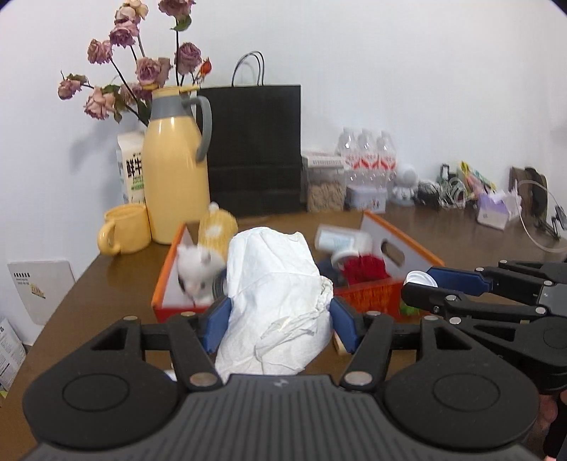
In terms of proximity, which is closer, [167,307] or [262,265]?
[262,265]

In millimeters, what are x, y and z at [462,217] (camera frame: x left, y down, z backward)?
(-552, -60, -672)

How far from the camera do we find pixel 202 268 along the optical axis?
0.987 feet

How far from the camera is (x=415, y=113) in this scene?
0.727m

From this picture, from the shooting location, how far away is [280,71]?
631mm

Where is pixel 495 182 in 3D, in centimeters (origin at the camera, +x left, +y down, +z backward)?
(-94.8, -24.1, -87.6)

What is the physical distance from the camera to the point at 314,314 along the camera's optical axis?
0.448ft

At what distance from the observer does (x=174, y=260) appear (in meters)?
0.310

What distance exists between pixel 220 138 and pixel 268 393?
0.614 meters

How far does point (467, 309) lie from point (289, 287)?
0.356 ft

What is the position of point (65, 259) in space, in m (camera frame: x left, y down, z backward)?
(0.789, 0.081, -0.725)

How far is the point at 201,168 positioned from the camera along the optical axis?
1.604 feet

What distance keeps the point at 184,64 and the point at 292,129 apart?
295mm

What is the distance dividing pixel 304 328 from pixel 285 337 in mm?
11

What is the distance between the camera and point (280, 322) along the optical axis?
0.435 ft

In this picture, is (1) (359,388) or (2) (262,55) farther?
(2) (262,55)

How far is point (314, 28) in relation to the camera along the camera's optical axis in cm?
58.5

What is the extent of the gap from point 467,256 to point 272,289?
1.633 feet

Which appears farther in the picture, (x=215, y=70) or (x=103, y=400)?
(x=215, y=70)

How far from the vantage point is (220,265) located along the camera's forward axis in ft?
1.076

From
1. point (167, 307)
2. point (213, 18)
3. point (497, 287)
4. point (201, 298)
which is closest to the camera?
point (497, 287)

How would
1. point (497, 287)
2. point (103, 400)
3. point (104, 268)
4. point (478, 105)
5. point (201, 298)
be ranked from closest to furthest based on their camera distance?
point (103, 400) → point (497, 287) → point (201, 298) → point (104, 268) → point (478, 105)

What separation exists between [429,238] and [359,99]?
17.82 inches
